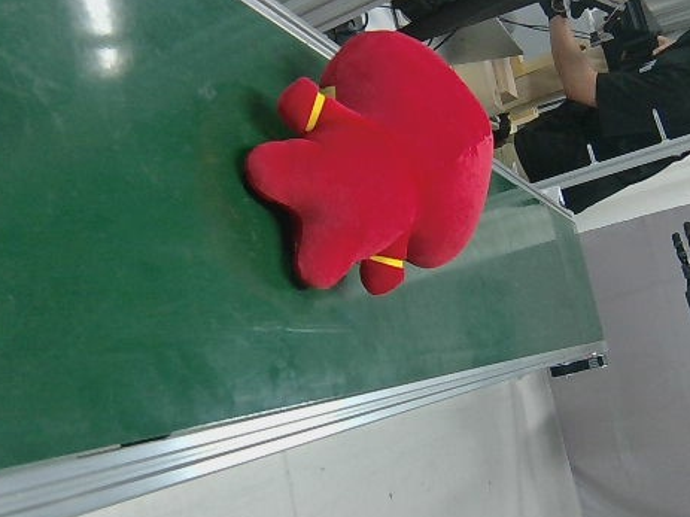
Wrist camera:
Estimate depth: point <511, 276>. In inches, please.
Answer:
About 34 inches.
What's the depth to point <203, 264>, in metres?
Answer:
About 0.33 metres.
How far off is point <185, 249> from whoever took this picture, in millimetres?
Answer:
About 321 millimetres.
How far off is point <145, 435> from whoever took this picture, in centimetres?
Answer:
About 27 centimetres.
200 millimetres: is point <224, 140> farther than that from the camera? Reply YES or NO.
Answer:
YES.
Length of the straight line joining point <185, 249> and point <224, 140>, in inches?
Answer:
About 3 inches.
